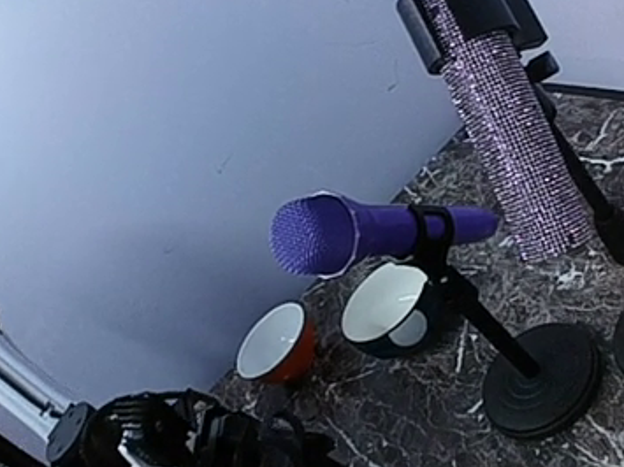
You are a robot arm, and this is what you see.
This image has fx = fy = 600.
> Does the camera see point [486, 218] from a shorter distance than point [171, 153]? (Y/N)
Y
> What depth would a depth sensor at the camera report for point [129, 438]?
13.5in
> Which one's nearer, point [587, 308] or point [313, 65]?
Point [587, 308]
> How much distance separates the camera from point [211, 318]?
36.9in
